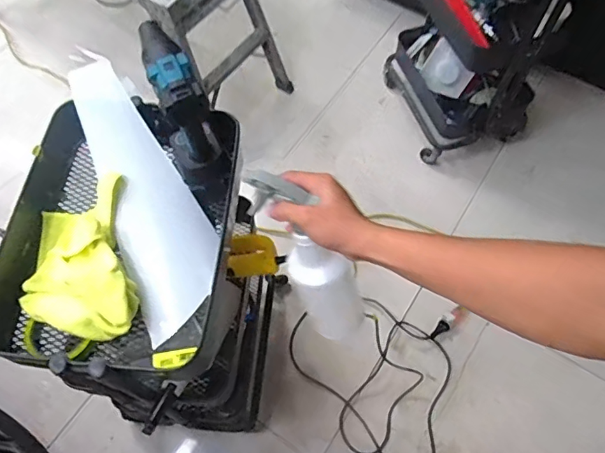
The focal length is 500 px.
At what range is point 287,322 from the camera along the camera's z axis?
134.6 centimetres

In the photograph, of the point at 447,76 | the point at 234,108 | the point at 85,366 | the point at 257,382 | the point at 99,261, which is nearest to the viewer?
the point at 85,366

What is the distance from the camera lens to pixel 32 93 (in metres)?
1.908

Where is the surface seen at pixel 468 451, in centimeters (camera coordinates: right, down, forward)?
(42.0, 57.0, 125.8)

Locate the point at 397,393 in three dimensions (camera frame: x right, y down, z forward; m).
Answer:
(0.247, 0.433, 1.288)

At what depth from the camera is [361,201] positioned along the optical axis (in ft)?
5.680

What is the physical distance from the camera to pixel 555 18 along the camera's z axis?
132.7 cm

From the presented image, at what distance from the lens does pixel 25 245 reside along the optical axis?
2.452 ft

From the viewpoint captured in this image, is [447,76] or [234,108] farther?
[234,108]

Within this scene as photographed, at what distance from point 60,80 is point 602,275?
2010mm

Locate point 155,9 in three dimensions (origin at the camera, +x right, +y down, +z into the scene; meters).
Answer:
(-0.402, -0.596, 1.366)

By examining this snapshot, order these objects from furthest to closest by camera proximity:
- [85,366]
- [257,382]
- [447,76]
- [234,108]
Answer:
[234,108]
[447,76]
[257,382]
[85,366]

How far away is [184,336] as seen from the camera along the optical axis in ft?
2.364

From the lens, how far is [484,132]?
5.176 feet

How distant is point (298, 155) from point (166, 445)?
984mm

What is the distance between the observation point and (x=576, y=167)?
1671 mm

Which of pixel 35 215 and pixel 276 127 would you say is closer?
pixel 35 215

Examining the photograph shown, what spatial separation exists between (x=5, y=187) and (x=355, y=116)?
125.0 centimetres

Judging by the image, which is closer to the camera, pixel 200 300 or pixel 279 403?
pixel 200 300

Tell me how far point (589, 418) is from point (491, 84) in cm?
98.3

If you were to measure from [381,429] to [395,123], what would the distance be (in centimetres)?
102.5

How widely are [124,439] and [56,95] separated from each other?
129.4 centimetres

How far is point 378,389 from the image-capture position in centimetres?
129.5
